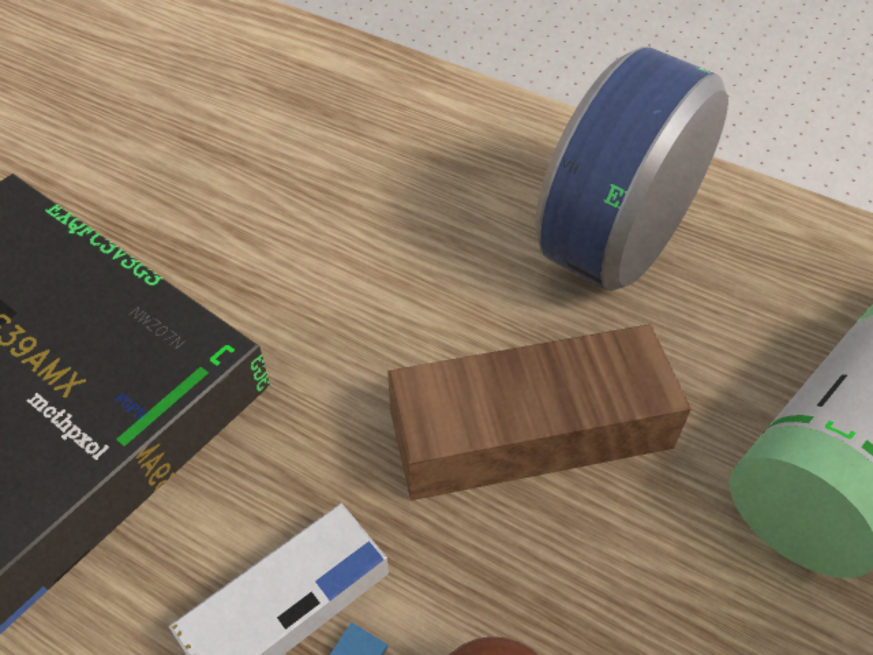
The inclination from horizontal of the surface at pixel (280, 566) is 0 degrees.
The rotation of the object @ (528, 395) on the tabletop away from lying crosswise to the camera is 12 degrees.
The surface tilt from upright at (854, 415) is 78 degrees.
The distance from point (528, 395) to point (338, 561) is 79 millimetres.
